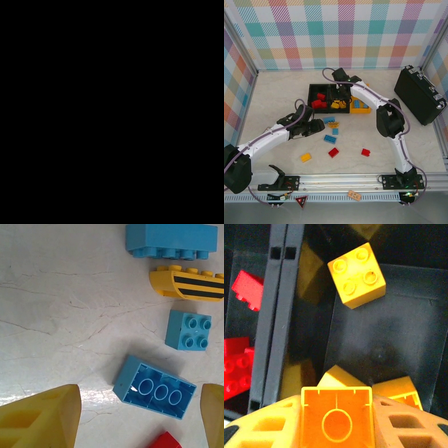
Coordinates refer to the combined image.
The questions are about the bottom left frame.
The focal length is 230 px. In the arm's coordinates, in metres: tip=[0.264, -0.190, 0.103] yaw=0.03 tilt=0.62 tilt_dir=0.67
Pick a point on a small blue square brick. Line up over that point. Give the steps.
Small blue square brick: at (188, 331)
Where the gripper would land: (83, 349)
Error right in the image ≈ 0.083 m
Error up in the image ≈ 0.009 m
Image right, in the arm's axes = (cos(yaw), sin(yaw)) = (cos(0.03), sin(0.03)) = (1.000, 0.030)
Image up, in the arm's axes = (-sin(yaw), cos(yaw)) = (-0.030, 1.000)
Move = error right × image right + error up × image up = 0.083 × (1.000, 0.030) + 0.009 × (-0.030, 1.000) = (0.083, 0.011) m
Goal = tip + move = (0.264, -0.190) + (0.083, 0.011) = (0.347, -0.179) m
Distance to move = √(0.083² + 0.011²) = 0.084 m
Lined up before moving (within 0.02 m)? 0.084 ≥ 0.02, so no
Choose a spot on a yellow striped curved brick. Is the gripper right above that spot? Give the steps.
Yellow striped curved brick: at (190, 283)
Where the gripper would land: (83, 349)
Error right in the image ≈ 0.071 m
Error up in the image ≈ 0.048 m
Image right, in the arm's axes = (cos(yaw), sin(yaw)) = (cos(0.03), sin(0.03)) = (1.000, 0.030)
Image up, in the arm's axes = (-sin(yaw), cos(yaw)) = (-0.030, 1.000)
Move = error right × image right + error up × image up = 0.071 × (1.000, 0.030) + 0.048 × (-0.030, 1.000) = (0.070, 0.050) m
Goal = tip + move = (0.264, -0.190) + (0.070, 0.050) = (0.334, -0.140) m
Distance to move = √(0.070² + 0.050²) = 0.086 m
Lined up (within 0.02 m)? 0.086 ≥ 0.02, so no
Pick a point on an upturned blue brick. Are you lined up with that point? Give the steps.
Upturned blue brick: at (154, 387)
Where the gripper would land: (83, 349)
Error right in the image ≈ 0.050 m
Error up in the image ≈ -0.033 m
Image right, in the arm's axes = (cos(yaw), sin(yaw)) = (cos(0.03), sin(0.03)) = (1.000, 0.030)
Image up, in the arm's axes = (-sin(yaw), cos(yaw)) = (-0.030, 1.000)
Move = error right × image right + error up × image up = 0.050 × (1.000, 0.030) + (-0.033) × (-0.030, 1.000) = (0.051, -0.032) m
Goal = tip + move = (0.264, -0.190) + (0.051, -0.032) = (0.315, -0.222) m
Distance to move = √(0.051² + (-0.032)²) = 0.060 m
Lined up (within 0.02 m)? 0.060 ≥ 0.02, so no
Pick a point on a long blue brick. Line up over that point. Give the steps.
Long blue brick: at (171, 238)
Where the gripper would land: (83, 349)
Error right in the image ≈ 0.053 m
Error up in the image ≈ 0.078 m
Image right, in the arm's axes = (cos(yaw), sin(yaw)) = (cos(0.03), sin(0.03)) = (1.000, 0.030)
Image up, in the arm's axes = (-sin(yaw), cos(yaw)) = (-0.030, 1.000)
Move = error right × image right + error up × image up = 0.053 × (1.000, 0.030) + 0.078 × (-0.030, 1.000) = (0.051, 0.080) m
Goal = tip + move = (0.264, -0.190) + (0.051, 0.080) = (0.315, -0.110) m
Distance to move = √(0.051² + 0.080²) = 0.095 m
Lined up before moving (within 0.02 m)? 0.095 ≥ 0.02, so no
